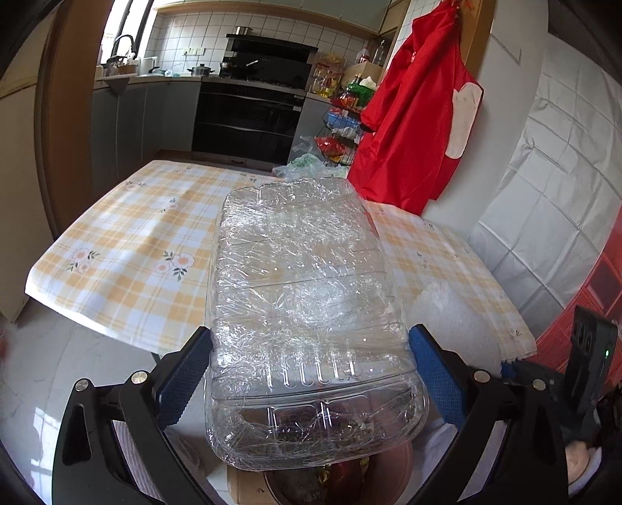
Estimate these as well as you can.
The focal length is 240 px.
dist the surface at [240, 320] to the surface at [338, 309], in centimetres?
approximately 5.7 centimetres

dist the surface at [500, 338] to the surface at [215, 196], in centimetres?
approximately 78.9 centimetres

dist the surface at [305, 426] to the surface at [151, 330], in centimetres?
approximately 24.8 centimetres

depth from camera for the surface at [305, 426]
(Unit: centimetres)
approximately 10.2 centimetres

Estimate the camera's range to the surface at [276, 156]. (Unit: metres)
approximately 2.002 metres

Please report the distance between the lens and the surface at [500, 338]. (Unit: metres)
approximately 0.424 metres

